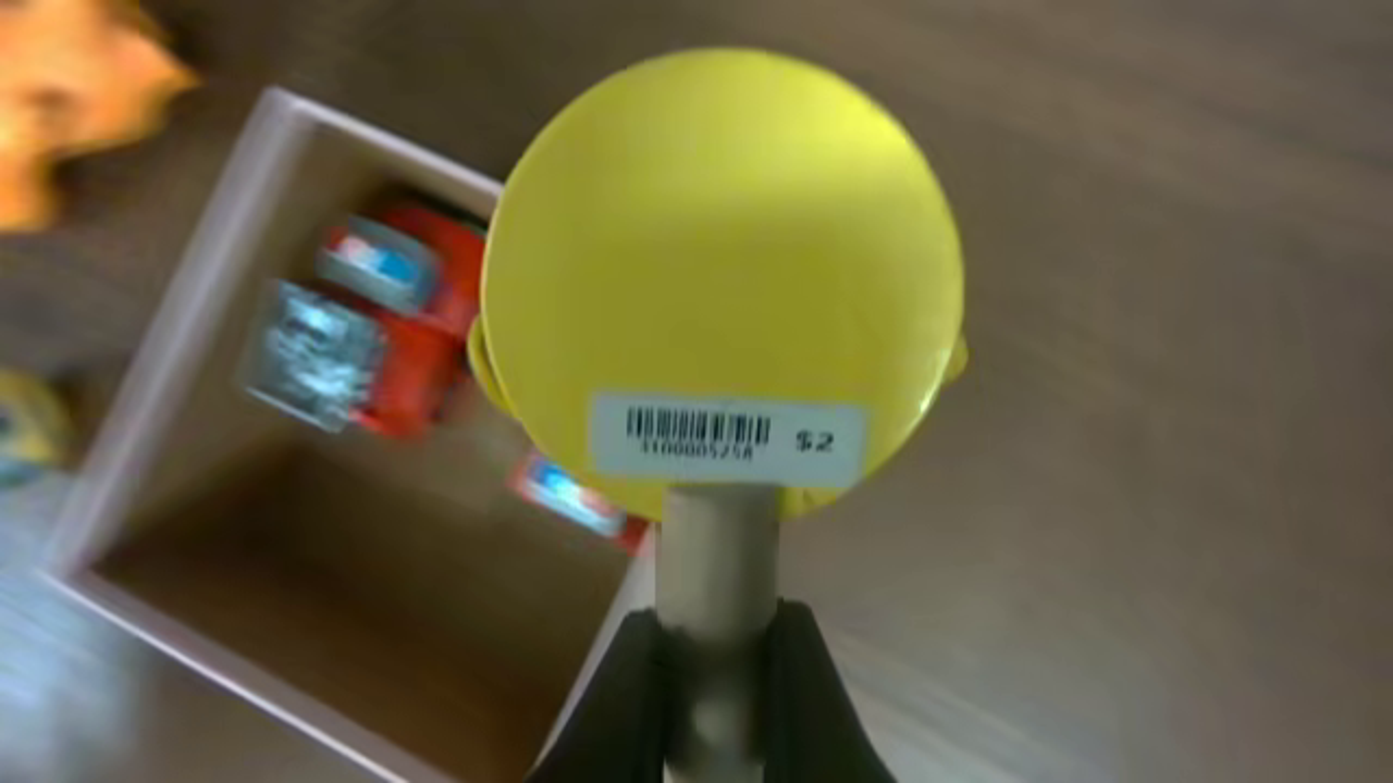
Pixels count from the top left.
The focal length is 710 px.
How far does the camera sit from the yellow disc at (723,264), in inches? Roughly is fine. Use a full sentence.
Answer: The yellow disc at (723,264) lies at roughly 3 inches from the camera.
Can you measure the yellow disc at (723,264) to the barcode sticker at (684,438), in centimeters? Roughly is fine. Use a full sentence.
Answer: The straight-line distance between the yellow disc at (723,264) and the barcode sticker at (684,438) is 2 centimeters.
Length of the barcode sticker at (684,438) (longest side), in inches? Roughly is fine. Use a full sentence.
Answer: Measured along its longest side, the barcode sticker at (684,438) is about 1 inch.
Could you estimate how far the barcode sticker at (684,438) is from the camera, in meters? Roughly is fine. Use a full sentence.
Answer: The estimated depth of the barcode sticker at (684,438) from the camera is 0.08 meters.
